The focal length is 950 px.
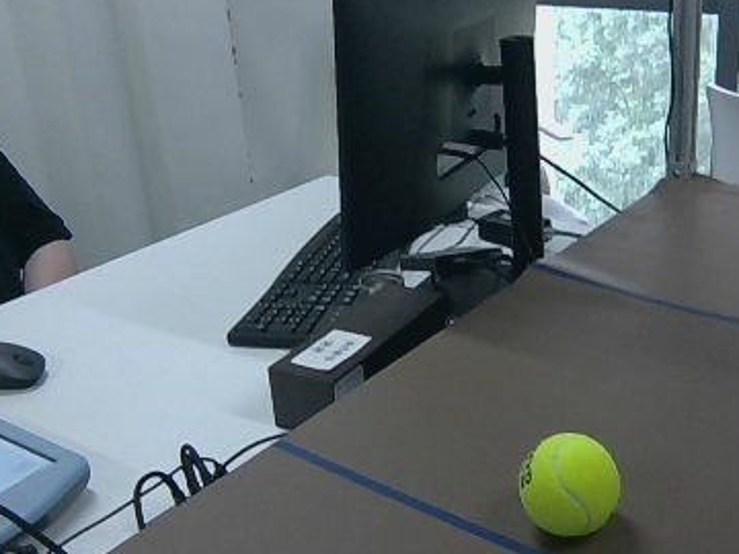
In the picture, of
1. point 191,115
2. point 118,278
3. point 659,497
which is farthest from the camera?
point 191,115

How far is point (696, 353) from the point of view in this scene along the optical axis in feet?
2.813

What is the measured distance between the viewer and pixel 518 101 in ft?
3.649

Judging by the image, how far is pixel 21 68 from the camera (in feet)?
8.577

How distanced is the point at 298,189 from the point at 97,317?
53.4 centimetres

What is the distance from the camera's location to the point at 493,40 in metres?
1.199

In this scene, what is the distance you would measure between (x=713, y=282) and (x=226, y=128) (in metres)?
1.595

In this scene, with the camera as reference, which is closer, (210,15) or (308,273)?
(308,273)

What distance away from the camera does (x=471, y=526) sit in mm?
666

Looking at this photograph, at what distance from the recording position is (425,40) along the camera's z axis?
1.050 meters

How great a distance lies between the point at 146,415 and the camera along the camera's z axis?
1053 millimetres

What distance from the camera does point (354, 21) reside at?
918 mm

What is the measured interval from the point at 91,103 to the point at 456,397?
190.8 cm

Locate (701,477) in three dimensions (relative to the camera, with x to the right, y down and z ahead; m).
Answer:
(0.246, 0.149, 0.690)

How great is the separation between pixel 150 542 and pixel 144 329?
600 mm

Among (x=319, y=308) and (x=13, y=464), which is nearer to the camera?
(x=13, y=464)

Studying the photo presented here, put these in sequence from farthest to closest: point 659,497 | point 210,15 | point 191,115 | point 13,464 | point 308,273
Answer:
point 191,115 > point 210,15 > point 308,273 > point 13,464 > point 659,497

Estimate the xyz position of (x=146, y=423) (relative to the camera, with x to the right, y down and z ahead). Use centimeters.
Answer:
(-23.4, 15.5, 104.0)

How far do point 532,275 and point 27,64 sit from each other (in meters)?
1.975

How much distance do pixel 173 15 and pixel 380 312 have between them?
148.7cm

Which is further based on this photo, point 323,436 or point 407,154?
point 407,154

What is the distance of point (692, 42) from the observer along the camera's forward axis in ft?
3.989

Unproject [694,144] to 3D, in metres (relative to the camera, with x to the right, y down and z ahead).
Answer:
(0.455, -0.186, 1.296)
